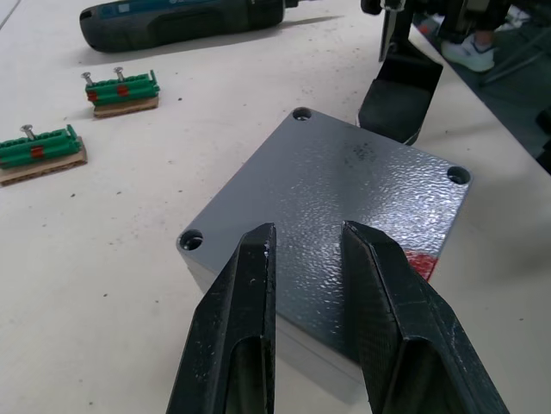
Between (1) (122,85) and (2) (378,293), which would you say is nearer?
(2) (378,293)

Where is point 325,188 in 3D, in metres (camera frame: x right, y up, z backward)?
(0.016, 0.006, -0.118)

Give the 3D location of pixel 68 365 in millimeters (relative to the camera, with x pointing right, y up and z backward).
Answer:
(-87, -67, -139)

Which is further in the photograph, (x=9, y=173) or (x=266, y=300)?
(x=9, y=173)

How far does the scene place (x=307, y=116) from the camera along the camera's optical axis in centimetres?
14.1

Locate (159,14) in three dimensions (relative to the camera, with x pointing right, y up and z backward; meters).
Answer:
(-0.095, 0.154, -0.271)

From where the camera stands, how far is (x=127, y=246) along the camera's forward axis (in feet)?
0.57

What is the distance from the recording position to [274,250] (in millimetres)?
89

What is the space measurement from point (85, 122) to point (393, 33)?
0.21m

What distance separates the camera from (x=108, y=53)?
29.7cm

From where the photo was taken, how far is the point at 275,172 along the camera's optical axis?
12.2 centimetres

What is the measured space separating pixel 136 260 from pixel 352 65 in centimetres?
21.7

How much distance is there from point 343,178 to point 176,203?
0.11 m

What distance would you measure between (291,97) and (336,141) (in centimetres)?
13.0

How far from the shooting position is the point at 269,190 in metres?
0.12

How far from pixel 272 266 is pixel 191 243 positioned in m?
0.04

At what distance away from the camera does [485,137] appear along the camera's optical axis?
0.22 metres

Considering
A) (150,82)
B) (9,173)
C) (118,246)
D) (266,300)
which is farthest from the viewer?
(150,82)

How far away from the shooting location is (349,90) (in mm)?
251

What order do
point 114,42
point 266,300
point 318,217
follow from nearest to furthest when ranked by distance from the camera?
1. point 266,300
2. point 318,217
3. point 114,42

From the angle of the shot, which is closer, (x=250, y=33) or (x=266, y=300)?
(x=266, y=300)

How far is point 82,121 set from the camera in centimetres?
24.0
